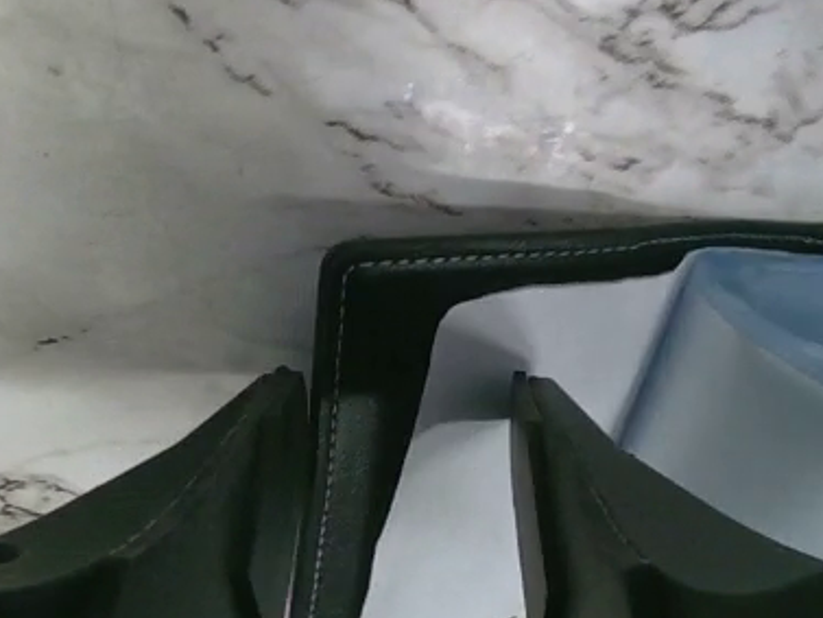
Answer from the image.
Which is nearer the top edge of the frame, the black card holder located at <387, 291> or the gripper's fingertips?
the black card holder located at <387, 291>

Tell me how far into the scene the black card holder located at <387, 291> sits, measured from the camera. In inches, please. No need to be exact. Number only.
5

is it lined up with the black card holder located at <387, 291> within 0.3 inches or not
no

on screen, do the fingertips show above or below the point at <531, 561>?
above

